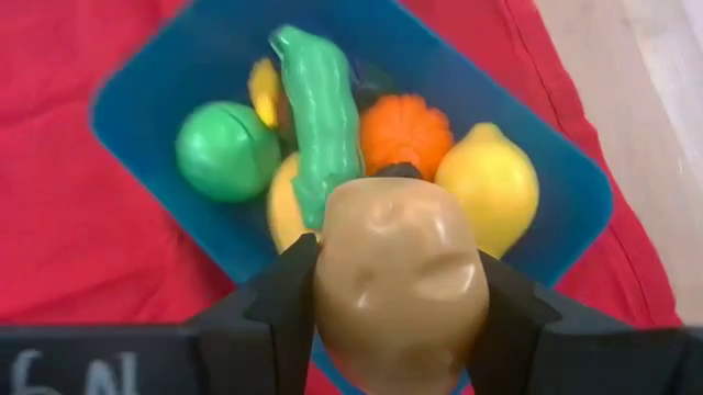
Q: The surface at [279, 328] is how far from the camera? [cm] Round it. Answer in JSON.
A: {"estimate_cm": 6}
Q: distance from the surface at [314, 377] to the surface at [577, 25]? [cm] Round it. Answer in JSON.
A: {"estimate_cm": 25}
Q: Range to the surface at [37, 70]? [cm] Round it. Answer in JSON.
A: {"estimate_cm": 22}
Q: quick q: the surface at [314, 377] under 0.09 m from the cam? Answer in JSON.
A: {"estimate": false}
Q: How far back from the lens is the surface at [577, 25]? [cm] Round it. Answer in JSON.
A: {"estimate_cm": 21}
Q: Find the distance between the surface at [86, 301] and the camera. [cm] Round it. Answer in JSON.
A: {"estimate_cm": 20}
